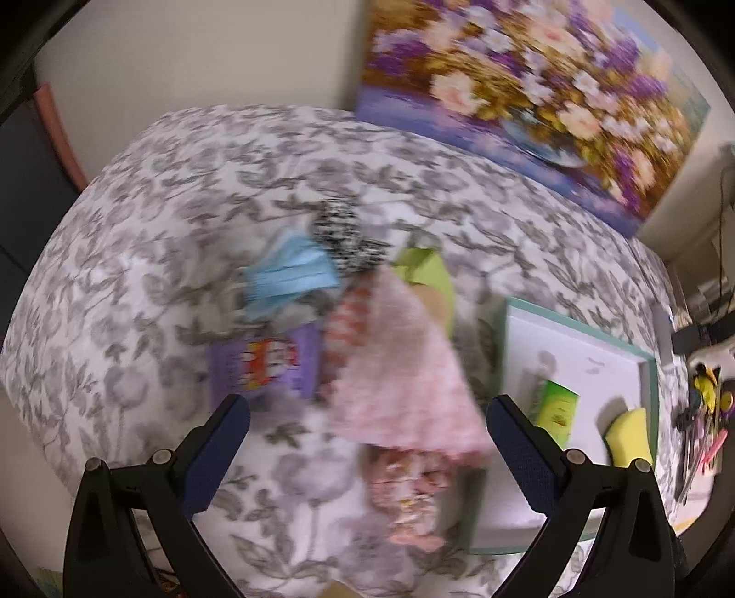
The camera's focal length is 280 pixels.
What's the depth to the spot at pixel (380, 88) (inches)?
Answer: That's 13.6 inches.
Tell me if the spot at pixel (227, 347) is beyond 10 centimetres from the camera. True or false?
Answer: true
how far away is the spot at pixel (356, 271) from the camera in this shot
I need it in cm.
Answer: 27.2 centimetres or so.
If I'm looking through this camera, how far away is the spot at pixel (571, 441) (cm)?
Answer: Around 21.8 centimetres.
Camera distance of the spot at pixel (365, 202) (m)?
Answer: I'd say 0.317 metres.
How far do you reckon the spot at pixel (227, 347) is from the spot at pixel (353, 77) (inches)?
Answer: Estimated: 19.4 inches.
